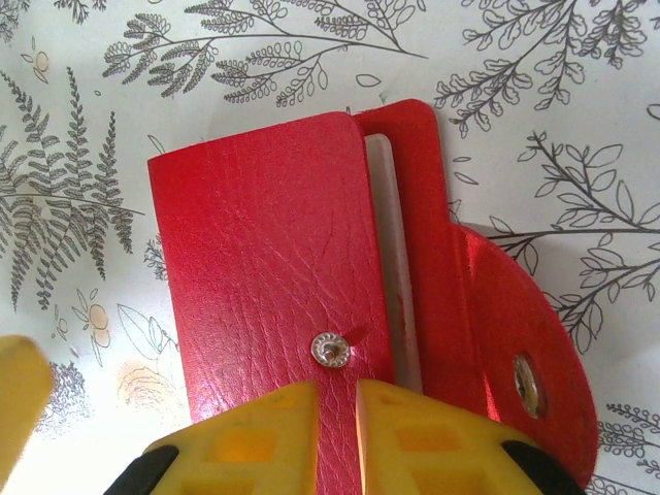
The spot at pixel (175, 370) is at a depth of 0.142 metres.
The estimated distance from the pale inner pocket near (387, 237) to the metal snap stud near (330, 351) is 0.030 metres.
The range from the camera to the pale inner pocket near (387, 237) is 0.093 metres.
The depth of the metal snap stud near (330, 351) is 0.095 metres.
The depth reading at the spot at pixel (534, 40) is 0.083 metres.
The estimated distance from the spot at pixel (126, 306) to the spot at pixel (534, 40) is 0.151 metres.
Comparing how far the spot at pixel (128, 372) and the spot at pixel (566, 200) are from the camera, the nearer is the spot at pixel (566, 200).
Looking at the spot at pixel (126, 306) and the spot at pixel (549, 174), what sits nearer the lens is the spot at pixel (549, 174).
